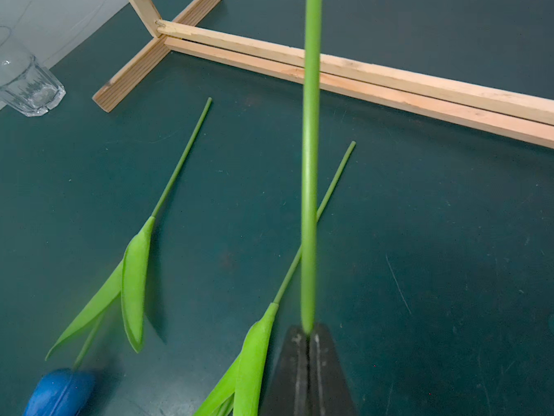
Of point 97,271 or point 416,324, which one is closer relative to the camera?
point 416,324

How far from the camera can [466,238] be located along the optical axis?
0.706 feet

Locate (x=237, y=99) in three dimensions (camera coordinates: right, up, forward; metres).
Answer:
(-0.049, 0.133, 0.359)

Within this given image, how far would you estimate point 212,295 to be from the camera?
251mm

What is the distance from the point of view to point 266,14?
43.6 centimetres

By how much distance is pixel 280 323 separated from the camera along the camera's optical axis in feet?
0.74

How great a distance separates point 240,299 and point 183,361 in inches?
2.34

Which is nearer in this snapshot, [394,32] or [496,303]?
[496,303]

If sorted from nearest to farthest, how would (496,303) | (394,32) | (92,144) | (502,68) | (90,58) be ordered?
(496,303) → (502,68) → (394,32) → (92,144) → (90,58)

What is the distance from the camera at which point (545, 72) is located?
10.34 inches

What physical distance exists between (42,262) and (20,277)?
2.3cm

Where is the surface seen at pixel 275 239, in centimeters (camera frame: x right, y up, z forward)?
(0.0, -2.6, 25.8)

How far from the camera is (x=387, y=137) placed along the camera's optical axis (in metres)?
0.28

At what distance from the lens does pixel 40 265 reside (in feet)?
1.03

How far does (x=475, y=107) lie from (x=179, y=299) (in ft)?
1.05

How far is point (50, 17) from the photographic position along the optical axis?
0.51 m

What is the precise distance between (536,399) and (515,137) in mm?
199

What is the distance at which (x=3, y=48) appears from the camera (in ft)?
1.23

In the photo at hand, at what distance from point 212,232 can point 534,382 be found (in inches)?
10.39

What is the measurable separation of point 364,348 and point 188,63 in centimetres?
42.3

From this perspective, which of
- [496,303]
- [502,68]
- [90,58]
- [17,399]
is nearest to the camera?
[496,303]

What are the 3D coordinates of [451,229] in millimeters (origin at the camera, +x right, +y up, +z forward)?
(147, -17, 221)

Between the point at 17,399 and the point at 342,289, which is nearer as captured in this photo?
the point at 342,289
